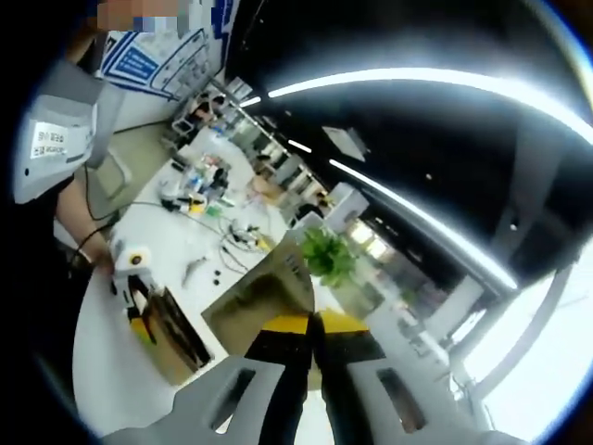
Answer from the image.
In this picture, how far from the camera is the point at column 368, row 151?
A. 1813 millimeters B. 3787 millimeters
B
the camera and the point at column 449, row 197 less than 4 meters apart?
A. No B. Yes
B
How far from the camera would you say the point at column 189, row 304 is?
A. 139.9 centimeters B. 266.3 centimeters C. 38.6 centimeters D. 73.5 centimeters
C
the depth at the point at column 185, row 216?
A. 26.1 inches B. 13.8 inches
A
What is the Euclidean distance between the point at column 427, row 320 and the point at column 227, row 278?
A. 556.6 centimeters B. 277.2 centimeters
A
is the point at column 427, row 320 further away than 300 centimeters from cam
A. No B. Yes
B
